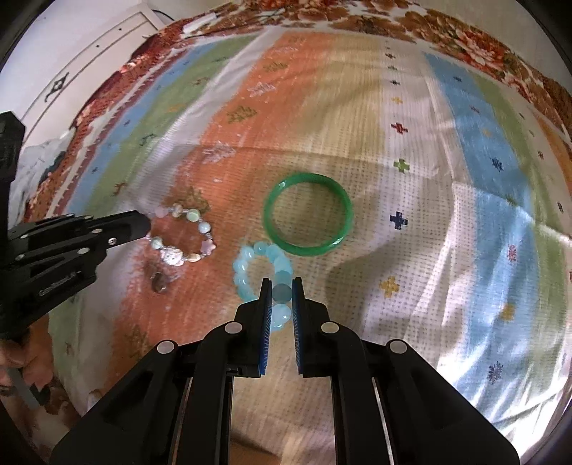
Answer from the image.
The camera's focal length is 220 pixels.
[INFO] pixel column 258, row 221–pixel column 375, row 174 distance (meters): 0.113
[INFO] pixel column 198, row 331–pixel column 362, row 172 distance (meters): 0.197
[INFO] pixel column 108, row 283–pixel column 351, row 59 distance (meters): 0.476
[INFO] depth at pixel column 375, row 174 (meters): 0.183
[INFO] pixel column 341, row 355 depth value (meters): 0.060
